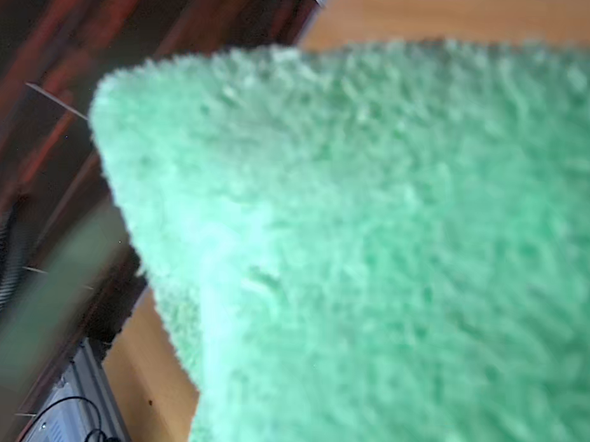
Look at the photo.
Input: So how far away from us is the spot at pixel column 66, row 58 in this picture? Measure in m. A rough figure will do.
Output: 0.63 meters.
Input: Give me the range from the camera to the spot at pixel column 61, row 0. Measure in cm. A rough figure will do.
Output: 60 centimeters.
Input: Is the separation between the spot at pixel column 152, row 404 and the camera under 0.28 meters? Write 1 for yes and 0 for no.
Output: 0
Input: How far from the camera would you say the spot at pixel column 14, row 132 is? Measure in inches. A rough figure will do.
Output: 25 inches.
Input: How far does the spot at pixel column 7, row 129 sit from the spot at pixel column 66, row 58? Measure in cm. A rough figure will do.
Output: 12 centimeters.
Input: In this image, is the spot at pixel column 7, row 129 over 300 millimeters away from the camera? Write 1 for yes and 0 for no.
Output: 1
